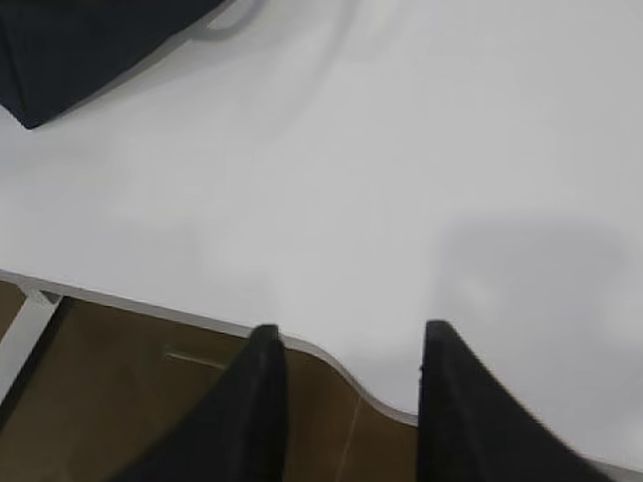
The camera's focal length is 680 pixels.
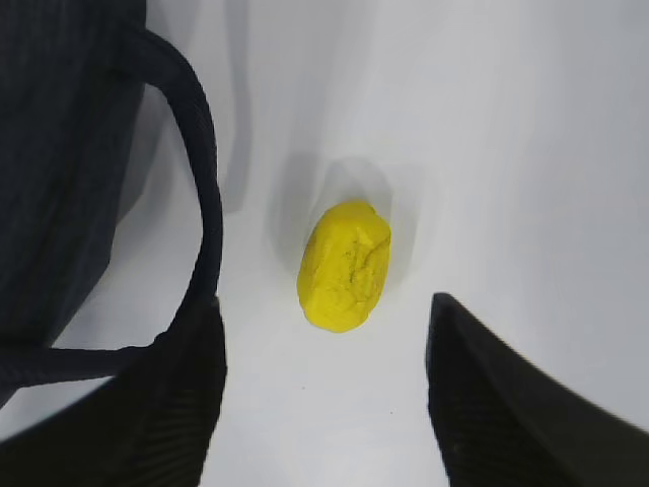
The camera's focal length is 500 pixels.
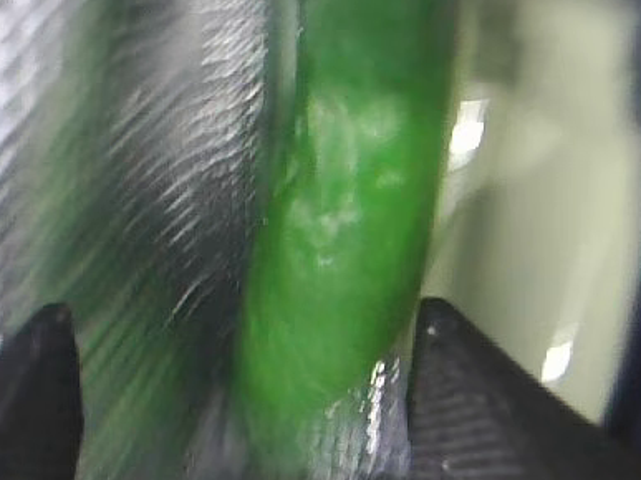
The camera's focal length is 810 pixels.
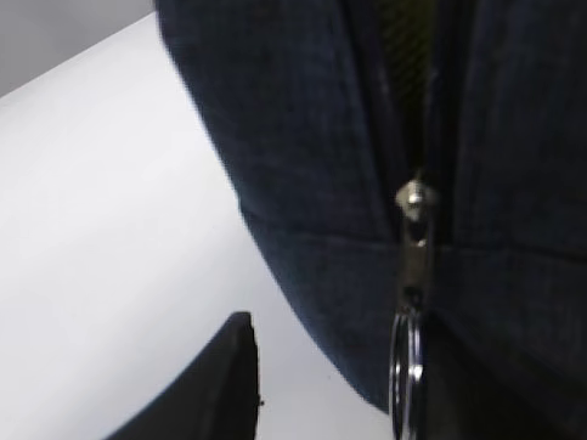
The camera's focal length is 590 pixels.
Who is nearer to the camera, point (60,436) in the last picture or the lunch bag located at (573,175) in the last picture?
The nearer one is the lunch bag located at (573,175) in the last picture.
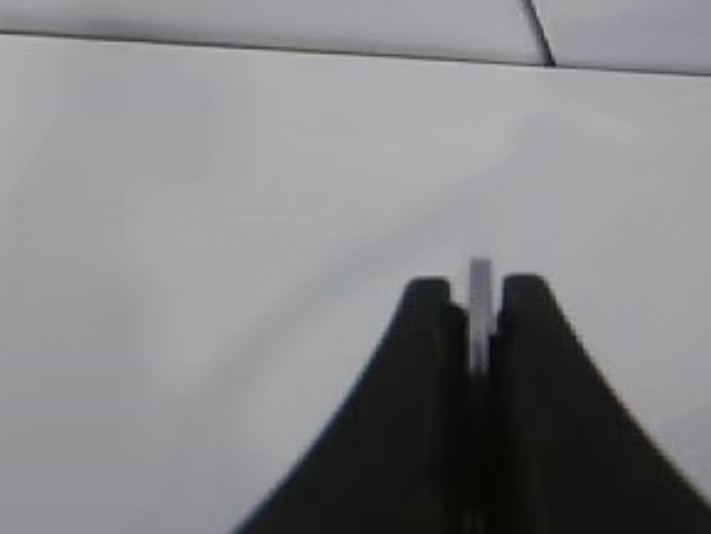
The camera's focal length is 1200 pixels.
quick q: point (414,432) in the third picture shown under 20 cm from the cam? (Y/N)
Y
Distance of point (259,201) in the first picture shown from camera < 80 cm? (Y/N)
Y
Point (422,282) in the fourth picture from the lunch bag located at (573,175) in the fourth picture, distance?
I get 3.9 cm.
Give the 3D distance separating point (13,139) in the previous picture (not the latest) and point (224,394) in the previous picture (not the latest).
Roughly 49.4 cm in a straight line.
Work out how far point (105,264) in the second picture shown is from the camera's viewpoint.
29.7 cm, roughly.
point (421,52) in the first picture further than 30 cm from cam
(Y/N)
Y
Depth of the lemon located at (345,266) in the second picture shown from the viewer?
It's roughly 25.4 cm from the lens.
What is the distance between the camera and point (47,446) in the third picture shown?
9.8 cm or so.
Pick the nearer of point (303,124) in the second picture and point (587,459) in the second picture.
The nearer one is point (587,459) in the second picture.
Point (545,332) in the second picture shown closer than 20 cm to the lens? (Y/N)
N
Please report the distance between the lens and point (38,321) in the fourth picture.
Roughly 29.5 cm.
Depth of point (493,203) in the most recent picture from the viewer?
The camera is 35.7 cm from point (493,203) in the most recent picture.
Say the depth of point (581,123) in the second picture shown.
Its depth is about 26.9 cm.
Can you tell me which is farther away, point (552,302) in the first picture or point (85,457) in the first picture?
The farther one is point (85,457) in the first picture.
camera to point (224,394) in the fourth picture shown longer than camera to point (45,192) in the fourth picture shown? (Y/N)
N
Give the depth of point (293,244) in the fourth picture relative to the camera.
Roughly 12.3 cm from the viewpoint.
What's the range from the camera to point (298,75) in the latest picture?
Approximately 40.5 cm.
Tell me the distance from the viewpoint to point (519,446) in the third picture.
Looks like 8.5 cm.
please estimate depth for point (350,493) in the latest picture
Approximately 8.3 cm.
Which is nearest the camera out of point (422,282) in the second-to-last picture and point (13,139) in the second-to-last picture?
Going with point (422,282) in the second-to-last picture.
